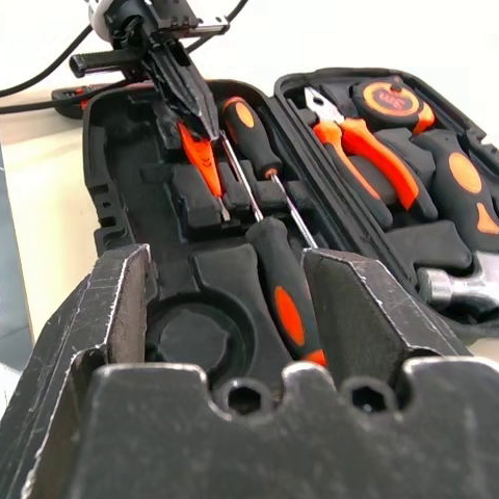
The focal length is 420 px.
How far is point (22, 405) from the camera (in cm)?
6.4
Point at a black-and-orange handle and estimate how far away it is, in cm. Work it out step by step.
Pixel: (461, 192)
Edge pixels: (439, 207), (485, 184)
Size in pixels = √((485 − 439)² + (207 − 184)²) = 51 px
True size ≈ 3.4 cm
Depth = focal length × true size ÷ size in pixels = 420 × 3.4 ÷ 51 = 28.0 cm
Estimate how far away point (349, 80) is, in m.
0.354
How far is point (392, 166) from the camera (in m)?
0.280
